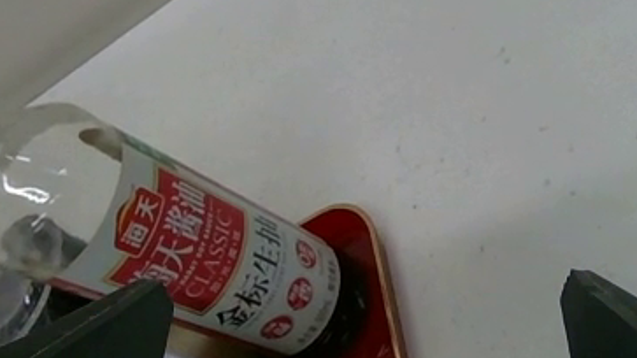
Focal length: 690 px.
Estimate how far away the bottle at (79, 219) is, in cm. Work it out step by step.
True size ≈ 6.0 cm
Opposite edges: (58, 286), (109, 126)
Apparent size = sqrt((109 - 58)^2 + (286 - 126)^2) = 168 px
Distance from the camera = focal length * true size / apparent size = 690 * 6.0 / 168 = 24.6 cm
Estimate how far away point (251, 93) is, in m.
0.486
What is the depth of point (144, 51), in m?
0.603
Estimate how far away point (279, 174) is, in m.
0.434
